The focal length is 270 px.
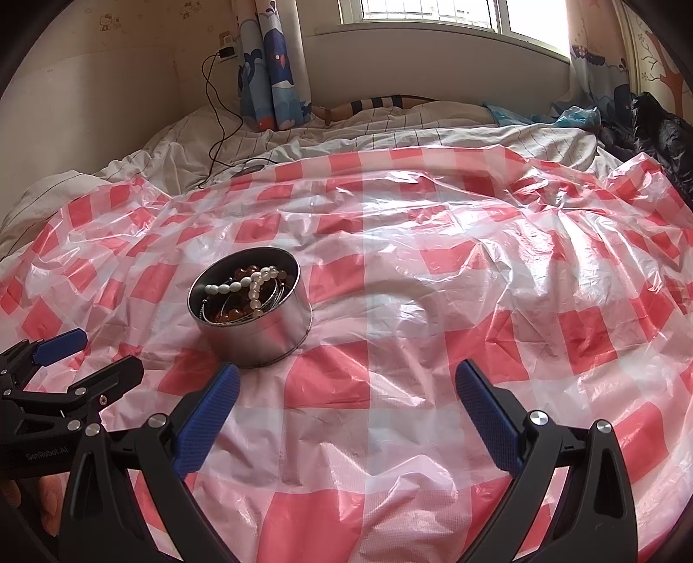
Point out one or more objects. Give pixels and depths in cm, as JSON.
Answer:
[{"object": "tin", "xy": [259, 333], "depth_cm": 17.5}]

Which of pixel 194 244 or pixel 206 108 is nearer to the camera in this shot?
pixel 194 244

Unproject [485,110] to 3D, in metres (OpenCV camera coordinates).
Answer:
(0.476, -0.626, 0.678)

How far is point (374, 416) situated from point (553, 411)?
0.119 meters

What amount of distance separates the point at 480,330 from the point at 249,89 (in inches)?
37.02

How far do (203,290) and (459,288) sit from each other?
0.214 m

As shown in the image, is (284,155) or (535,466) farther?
(284,155)

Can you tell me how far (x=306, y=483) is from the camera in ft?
0.387

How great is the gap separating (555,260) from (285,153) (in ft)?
2.149

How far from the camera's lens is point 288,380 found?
0.170 metres

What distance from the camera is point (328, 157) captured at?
460 millimetres

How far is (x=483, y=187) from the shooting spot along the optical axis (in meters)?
0.383

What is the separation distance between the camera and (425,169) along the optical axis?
40.8 centimetres

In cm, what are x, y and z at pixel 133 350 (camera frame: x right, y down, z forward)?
(-22.9, 6.4, 21.1)

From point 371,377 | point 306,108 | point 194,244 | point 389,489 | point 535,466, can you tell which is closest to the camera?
point 535,466

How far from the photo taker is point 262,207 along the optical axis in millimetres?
380

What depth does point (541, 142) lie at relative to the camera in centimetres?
47.9

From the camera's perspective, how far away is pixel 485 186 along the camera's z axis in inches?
15.08
